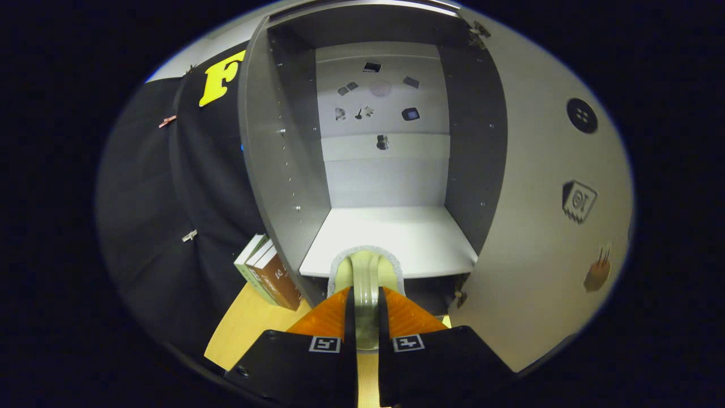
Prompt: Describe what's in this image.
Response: A fisheye wrist view of a gripper with orange fingers at an open grey cabinet with a white surface inside, with dark fabric and books to the left and stickers or pictures on the panels.

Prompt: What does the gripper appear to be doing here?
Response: Handling a pale, rounded item at the cabinet

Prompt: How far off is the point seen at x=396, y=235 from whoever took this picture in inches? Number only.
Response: 15.9

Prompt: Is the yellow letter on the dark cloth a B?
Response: No, it's an F.

